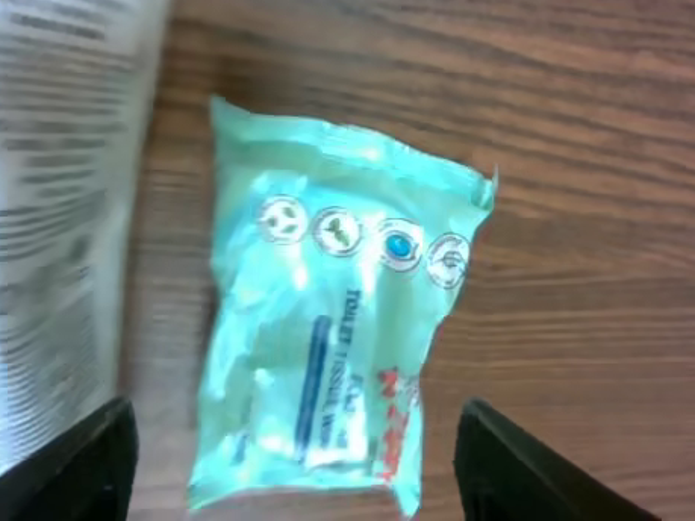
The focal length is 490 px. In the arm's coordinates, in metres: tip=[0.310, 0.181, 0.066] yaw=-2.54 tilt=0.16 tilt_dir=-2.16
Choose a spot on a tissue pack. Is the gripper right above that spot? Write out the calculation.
Tissue pack: pixel (329, 340)
Spot straight below the gripper: (271, 324)
Gap right in the picture ≈ 0.015 m
Gap up in the picture ≈ -0.004 m
Picture right, in the arm's axes = (cos(yaw), sin(yaw)) = (cos(-2.54), sin(-2.54)) = (-0.824, -0.566)
Picture up, in the arm's axes = (-sin(yaw), cos(yaw)) = (0.566, -0.824)
Move = gap right · picture right + gap up · picture up = 0.015 · (-0.824, -0.566) + (-0.004) · (0.566, -0.824) = (-0.015, -0.005) m
Goal = tip + move = (0.310, 0.181) + (-0.015, -0.005) = (0.295, 0.176) m
Length of the move = √((-0.015)² + (-0.005)²) = 0.016 m
Lined up (within 0.02 m)? 0.016 < 0.02, so yes
